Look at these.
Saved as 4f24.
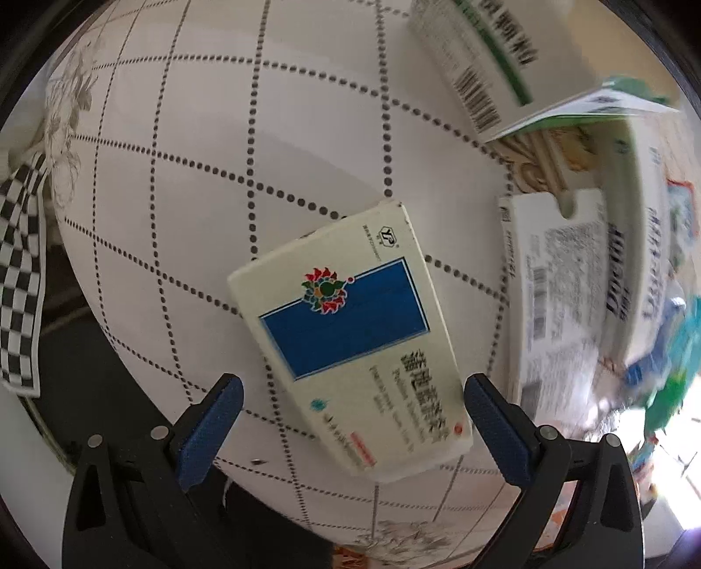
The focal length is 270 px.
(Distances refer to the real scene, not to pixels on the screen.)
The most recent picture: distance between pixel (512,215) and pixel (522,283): 32 mm
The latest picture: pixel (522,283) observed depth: 107 mm
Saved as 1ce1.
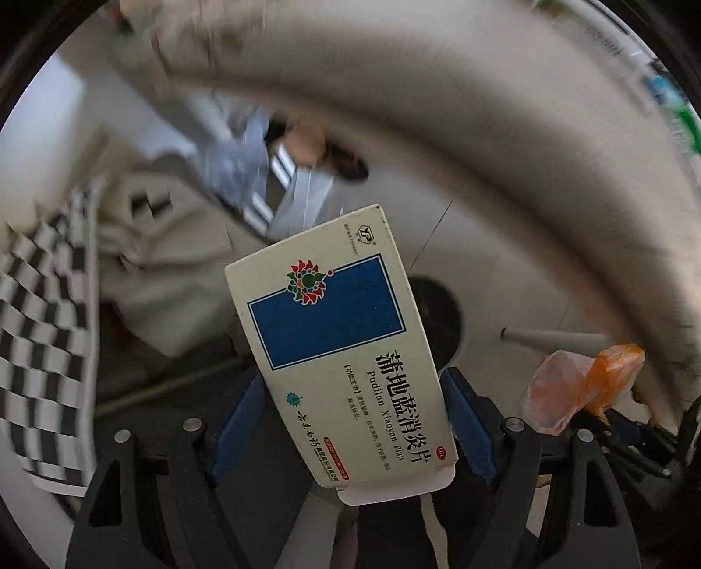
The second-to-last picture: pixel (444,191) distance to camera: 102 mm
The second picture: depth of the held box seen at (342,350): 108 mm
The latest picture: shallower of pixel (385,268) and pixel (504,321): Pixel (385,268)
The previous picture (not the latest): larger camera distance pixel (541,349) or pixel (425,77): Pixel (541,349)
